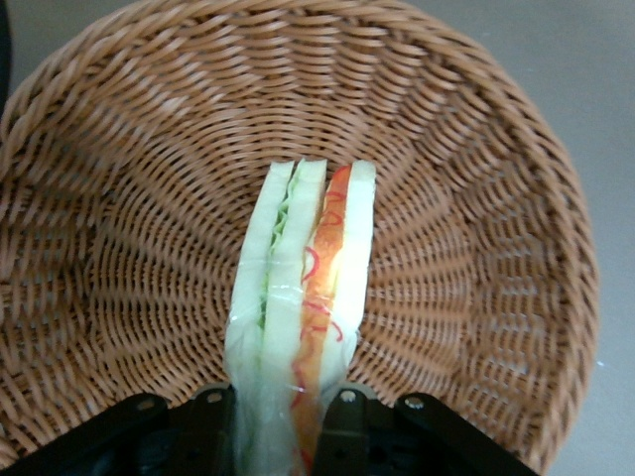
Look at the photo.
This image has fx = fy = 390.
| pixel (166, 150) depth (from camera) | 0.21 metres |
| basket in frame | yes |
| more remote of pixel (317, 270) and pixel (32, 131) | pixel (32, 131) |
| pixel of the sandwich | (303, 297) |
